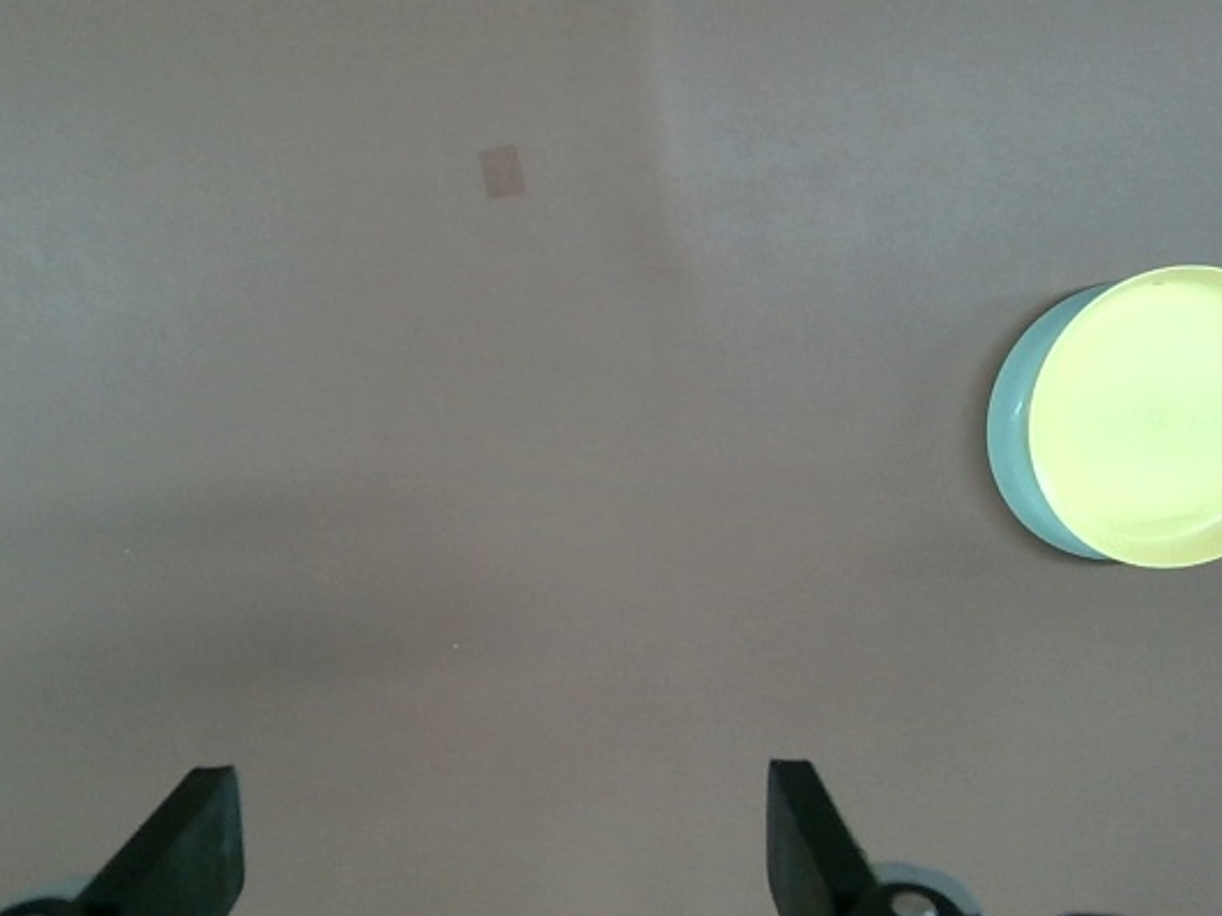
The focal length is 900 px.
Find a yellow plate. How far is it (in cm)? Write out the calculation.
Pixel: (1163, 397)
Edges: (1161, 270), (1161, 565)
Size in pixels = 565 − 270 = 295 px
Actual size ≈ 18.4 cm
Depth = focal length × actual size ÷ size in pixels = 900 × 18.4 ÷ 295 = 56.1 cm
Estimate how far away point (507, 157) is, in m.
0.55
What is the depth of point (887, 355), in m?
0.56
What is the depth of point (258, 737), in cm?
59.5
